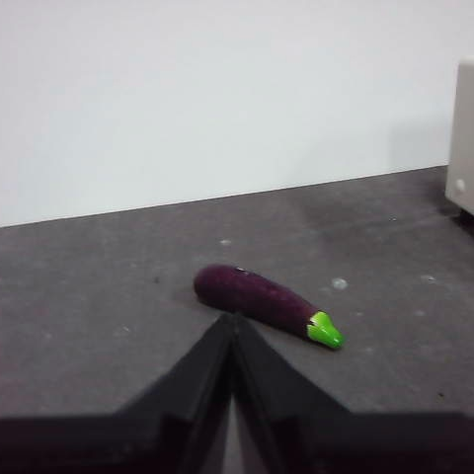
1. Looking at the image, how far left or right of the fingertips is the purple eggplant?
Right by 0.025 meters
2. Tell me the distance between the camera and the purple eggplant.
0.419 meters
